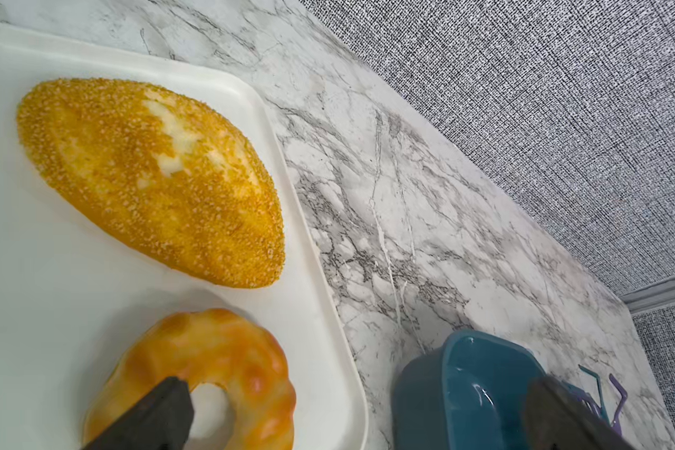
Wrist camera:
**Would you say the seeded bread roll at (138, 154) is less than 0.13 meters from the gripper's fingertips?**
nope

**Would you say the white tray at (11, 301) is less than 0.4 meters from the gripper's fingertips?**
yep

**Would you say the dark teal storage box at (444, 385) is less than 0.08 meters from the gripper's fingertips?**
nope

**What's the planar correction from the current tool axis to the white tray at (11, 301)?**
0.163 meters left / 0.032 meters down

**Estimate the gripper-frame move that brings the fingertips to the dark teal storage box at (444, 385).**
0.062 meters right / 0.126 meters down / 0.095 meters forward

